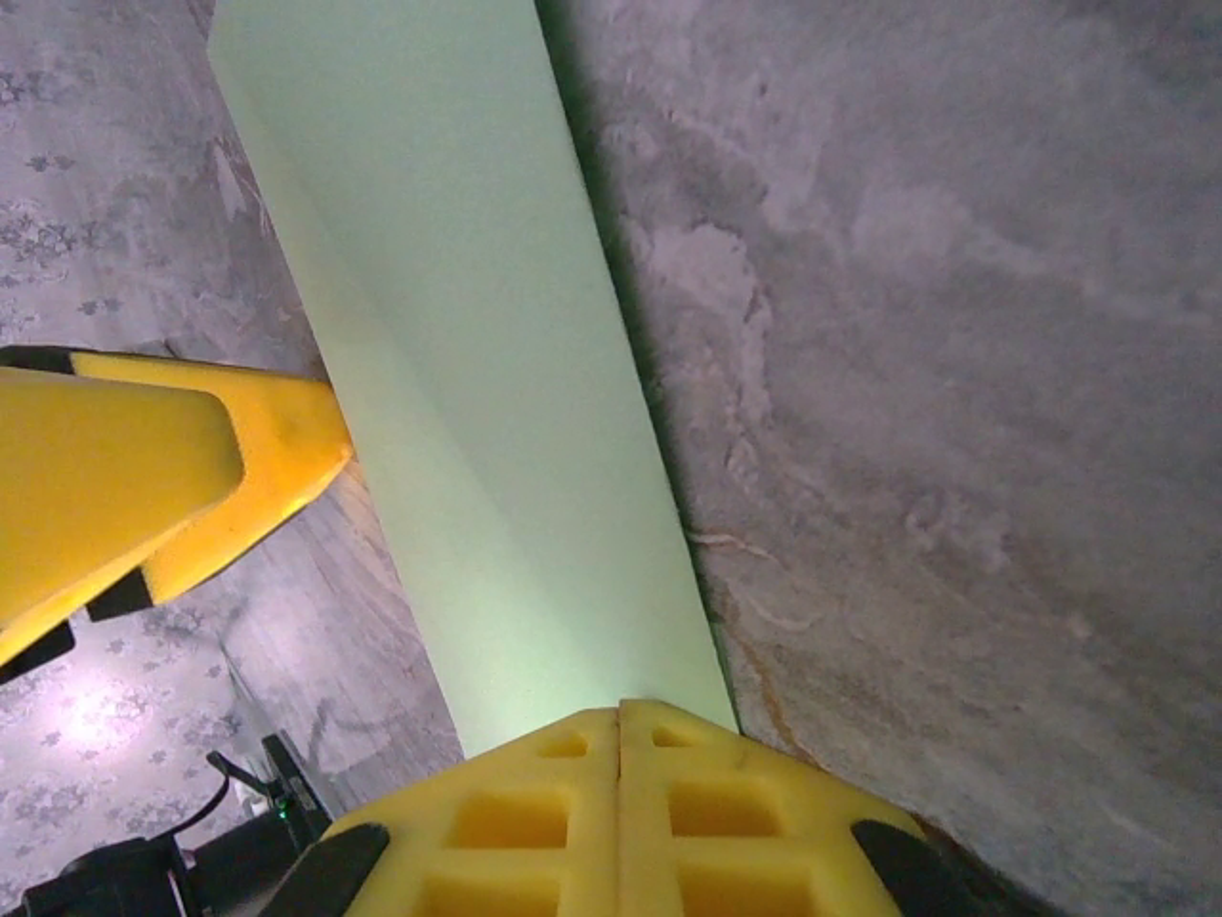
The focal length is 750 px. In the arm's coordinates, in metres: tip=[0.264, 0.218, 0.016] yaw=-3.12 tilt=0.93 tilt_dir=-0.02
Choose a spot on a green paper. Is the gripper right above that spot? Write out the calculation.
Green paper: at (405, 132)
Going straight down, the gripper lands at: (649, 726)
Gap right in the picture ~ -0.040 m
Gap up in the picture ~ 0.071 m
Picture right, in the arm's axes = (cos(yaw), sin(yaw)) = (cos(-3.12), sin(-3.12)) = (-1.000, -0.022)
Picture up, in the arm's axes = (-sin(yaw), cos(yaw)) = (0.022, -1.000)
Move = gap right * picture right + gap up * picture up = -0.040 * (-1.000, -0.022) + 0.071 * (0.022, -1.000) = (0.042, -0.070) m
Goal = tip + move = (0.264, 0.218) + (0.042, -0.070) = (0.306, 0.148) m
Length of the move = sqrt(0.042**2 + (-0.070)**2) = 0.082 m
Lined up (within 0.02 m)? 0.082 >= 0.02, so no
